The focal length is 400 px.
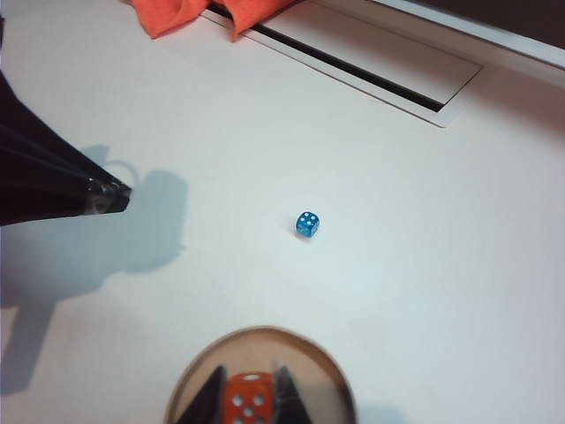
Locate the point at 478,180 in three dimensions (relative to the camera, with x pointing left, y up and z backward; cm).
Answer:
(-13.9, 2.2, -29.3)

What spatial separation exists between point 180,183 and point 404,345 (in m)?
0.184

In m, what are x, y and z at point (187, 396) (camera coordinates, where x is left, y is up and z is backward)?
(0.029, -0.053, -0.115)

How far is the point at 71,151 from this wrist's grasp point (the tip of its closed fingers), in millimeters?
130

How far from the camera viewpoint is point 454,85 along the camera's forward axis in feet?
1.203

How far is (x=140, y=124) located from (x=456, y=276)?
265mm

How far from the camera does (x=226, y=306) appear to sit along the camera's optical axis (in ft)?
0.759

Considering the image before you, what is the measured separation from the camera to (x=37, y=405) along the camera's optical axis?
0.198m

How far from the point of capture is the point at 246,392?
8.5 cm

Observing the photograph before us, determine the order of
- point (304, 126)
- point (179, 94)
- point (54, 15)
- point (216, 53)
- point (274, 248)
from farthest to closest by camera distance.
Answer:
point (54, 15) → point (216, 53) → point (179, 94) → point (304, 126) → point (274, 248)

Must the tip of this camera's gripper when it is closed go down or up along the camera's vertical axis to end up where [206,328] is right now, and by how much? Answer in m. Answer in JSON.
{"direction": "down", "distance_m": 0.028}

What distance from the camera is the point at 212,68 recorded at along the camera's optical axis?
0.385 m

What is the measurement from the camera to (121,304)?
23.2 centimetres

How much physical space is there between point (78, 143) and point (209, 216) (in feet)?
0.441

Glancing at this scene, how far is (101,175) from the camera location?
7.00 inches

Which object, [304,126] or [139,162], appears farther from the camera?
[304,126]

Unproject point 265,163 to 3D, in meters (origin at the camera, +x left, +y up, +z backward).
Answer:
(0.017, 0.036, -0.304)

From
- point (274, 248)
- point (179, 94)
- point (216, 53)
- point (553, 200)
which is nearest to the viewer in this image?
point (274, 248)

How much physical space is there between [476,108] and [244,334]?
0.309m

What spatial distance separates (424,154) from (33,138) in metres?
0.256

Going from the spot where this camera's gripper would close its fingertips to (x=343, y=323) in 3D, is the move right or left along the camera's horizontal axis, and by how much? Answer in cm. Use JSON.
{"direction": "right", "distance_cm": 4.0}

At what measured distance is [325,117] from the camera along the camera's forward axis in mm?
339

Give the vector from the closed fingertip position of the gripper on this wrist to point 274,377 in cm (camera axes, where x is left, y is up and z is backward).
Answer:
(-0.5, -1.2, -2.3)

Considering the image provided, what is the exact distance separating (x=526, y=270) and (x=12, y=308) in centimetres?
30.4

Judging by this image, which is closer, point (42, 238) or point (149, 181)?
point (42, 238)

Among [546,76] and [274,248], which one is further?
[546,76]

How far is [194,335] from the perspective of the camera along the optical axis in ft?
0.724
